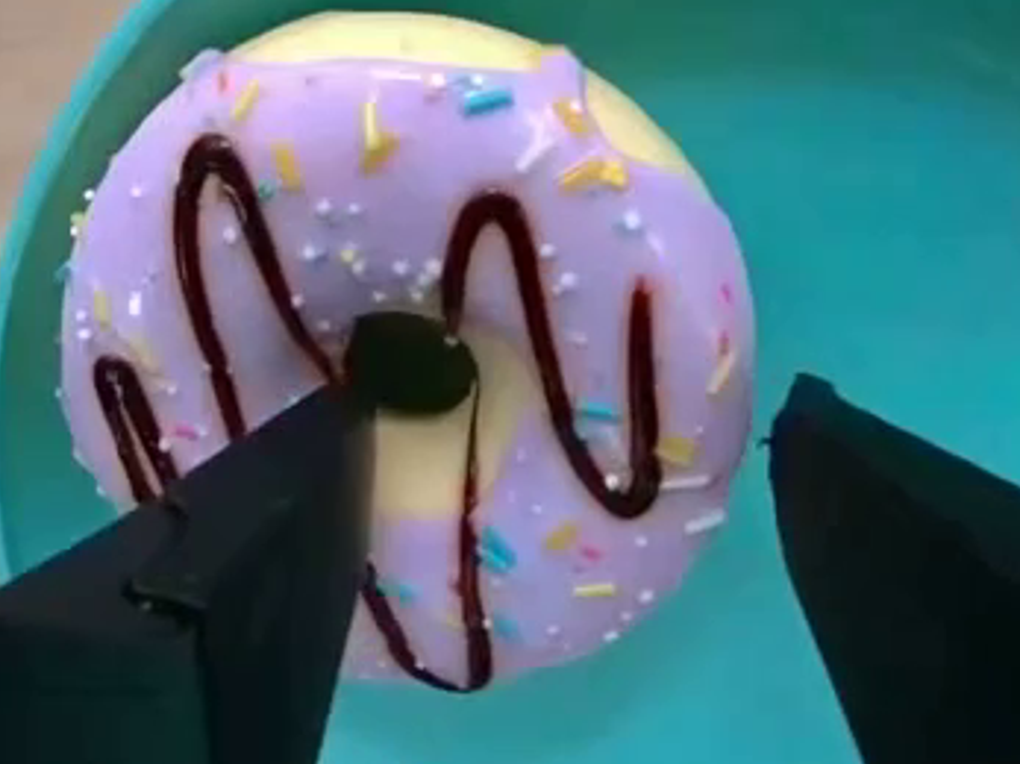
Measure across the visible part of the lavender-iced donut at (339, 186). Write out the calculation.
True span ≈ 7.6 cm
Opposite edges: (138, 130), (701, 540)
Span in pixels = √((701 − 138)² + (540 − 130)²) = 696 px
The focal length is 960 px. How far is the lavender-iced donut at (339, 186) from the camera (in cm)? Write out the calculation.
Distance from the camera = focal length × true span ÷ span in pixels = 960 × 7.6 ÷ 696 = 10.5 cm
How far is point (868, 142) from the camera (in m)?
0.119
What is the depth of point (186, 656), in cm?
5.5
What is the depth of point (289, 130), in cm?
9.5
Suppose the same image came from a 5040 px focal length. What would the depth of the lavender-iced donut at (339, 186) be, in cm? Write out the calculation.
Distance from the camera = focal length × true span ÷ span in pixels = 5040 × 7.6 ÷ 696 = 55.0 cm
